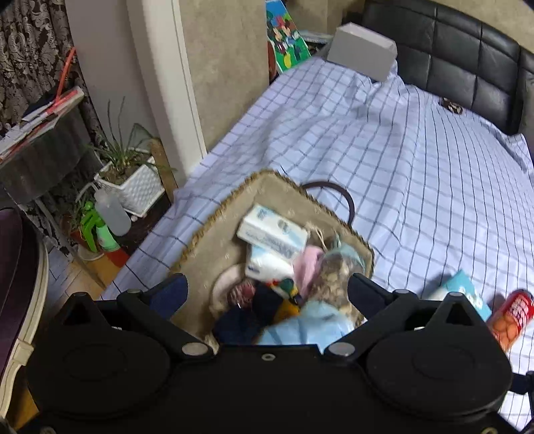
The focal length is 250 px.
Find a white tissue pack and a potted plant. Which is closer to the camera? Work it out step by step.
White tissue pack: at (262, 228), depth ≈ 26.5 cm
Potted plant: at (130, 175), depth ≈ 50.0 cm
Depths: 26.5 < 50.0
Answer: white tissue pack
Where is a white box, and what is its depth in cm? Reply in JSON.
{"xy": [358, 48], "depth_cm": 57.1}
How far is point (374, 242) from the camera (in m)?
0.353
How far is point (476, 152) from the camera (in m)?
0.511
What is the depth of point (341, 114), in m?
0.595
